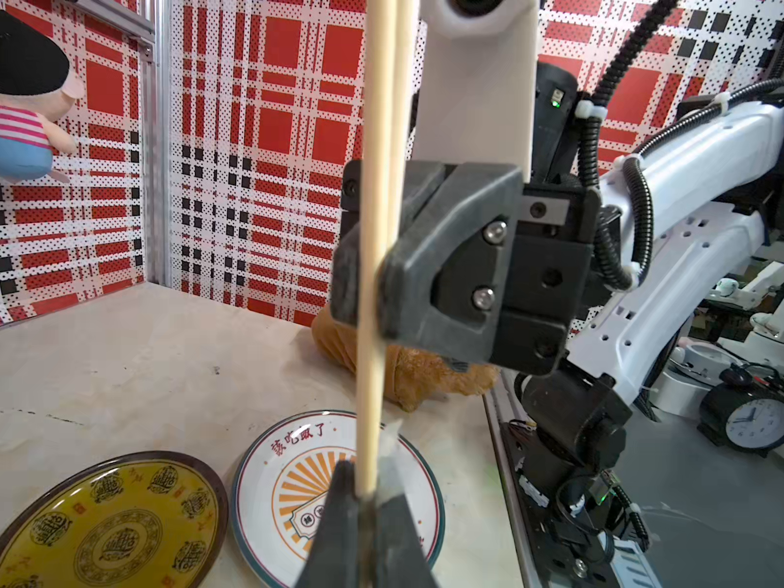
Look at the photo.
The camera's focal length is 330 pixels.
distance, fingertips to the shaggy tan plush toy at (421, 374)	35.7 centimetres
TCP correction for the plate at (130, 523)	19.0 centimetres left, then 19.3 centimetres down
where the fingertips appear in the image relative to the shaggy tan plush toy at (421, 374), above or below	below
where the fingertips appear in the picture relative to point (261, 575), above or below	above
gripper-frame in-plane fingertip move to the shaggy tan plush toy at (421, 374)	7.8 centimetres right, then 20.3 centimetres down
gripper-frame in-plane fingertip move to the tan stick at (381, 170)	0.3 centimetres right, then 8.0 centimetres up
